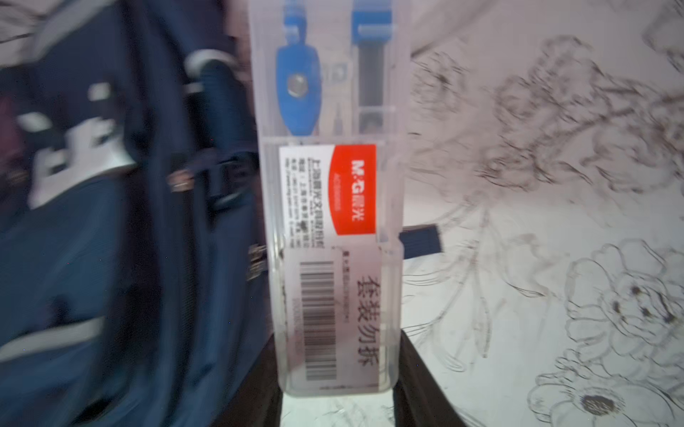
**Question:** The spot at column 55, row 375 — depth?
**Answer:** 16.8 centimeters.

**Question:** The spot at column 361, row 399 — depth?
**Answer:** 23.0 centimeters.

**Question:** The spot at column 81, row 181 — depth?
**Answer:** 19.1 centimeters.

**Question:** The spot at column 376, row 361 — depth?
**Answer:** 7.4 centimeters.

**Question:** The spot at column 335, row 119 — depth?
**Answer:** 6.3 centimeters.

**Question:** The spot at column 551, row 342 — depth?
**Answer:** 20.6 centimeters.

